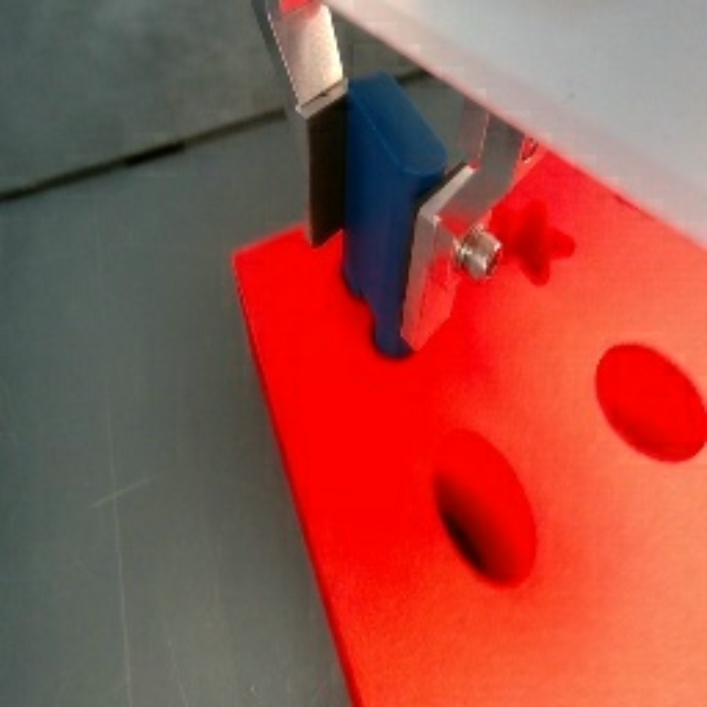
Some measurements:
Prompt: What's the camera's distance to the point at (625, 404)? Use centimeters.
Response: about 16.7 centimeters

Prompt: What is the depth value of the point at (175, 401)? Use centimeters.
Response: about 20.3 centimeters

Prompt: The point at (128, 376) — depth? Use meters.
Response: about 0.210 meters

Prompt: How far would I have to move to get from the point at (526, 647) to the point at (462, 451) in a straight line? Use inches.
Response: about 1.8 inches

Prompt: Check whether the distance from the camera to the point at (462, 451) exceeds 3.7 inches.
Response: yes

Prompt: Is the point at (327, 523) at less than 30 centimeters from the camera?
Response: yes

